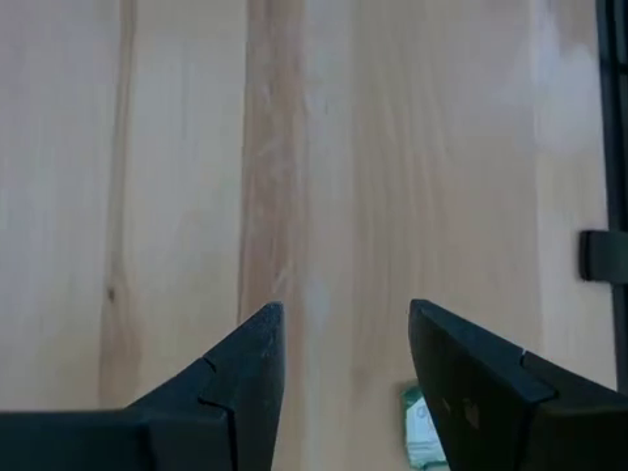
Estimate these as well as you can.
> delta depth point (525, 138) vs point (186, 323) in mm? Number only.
61
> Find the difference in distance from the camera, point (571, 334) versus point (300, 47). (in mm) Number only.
30
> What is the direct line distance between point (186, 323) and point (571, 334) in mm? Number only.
193
